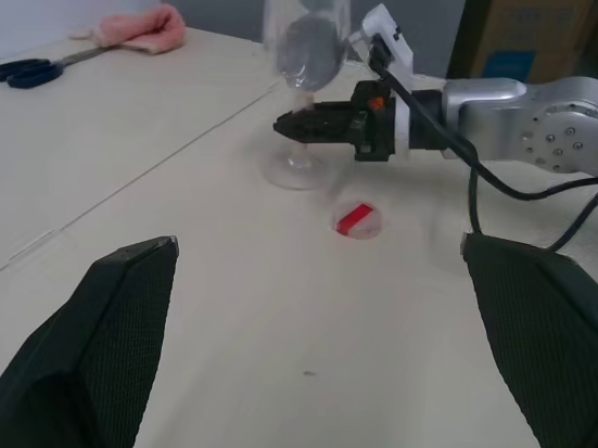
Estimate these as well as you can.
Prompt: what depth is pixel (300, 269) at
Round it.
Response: 31 cm

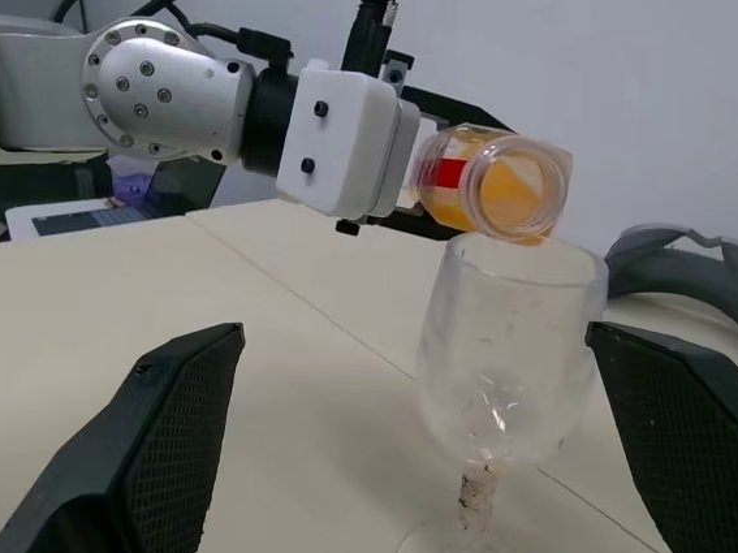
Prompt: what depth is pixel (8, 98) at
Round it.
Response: 20 cm

